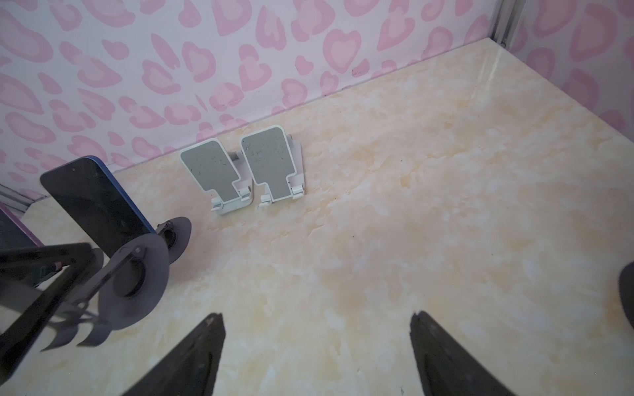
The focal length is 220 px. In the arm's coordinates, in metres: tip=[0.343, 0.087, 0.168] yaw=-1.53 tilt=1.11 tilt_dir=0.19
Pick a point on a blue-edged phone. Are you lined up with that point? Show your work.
Blue-edged phone: pixel (82, 184)
Going straight down, the gripper lands at: (360, 349)
Error right in the picture ≈ -0.285 m
Error up in the picture ≈ 0.152 m
Picture right, in the arm's axes = (cos(yaw), sin(yaw)) = (cos(-1.53), sin(-1.53)) = (0.041, -0.999)
Picture up, in the arm's axes = (-sin(yaw), cos(yaw)) = (0.999, 0.041)
Move = error right * picture right + error up * picture up = -0.285 * (0.041, -0.999) + 0.152 * (0.999, 0.041) = (0.140, 0.291) m
New position = tip + move = (0.343, 0.087) + (0.140, 0.291) = (0.483, 0.378) m
Length of the move = sqrt(0.140^2 + 0.291^2) = 0.323 m
Lined up (within 0.02 m)? 0.323 >= 0.02, so no
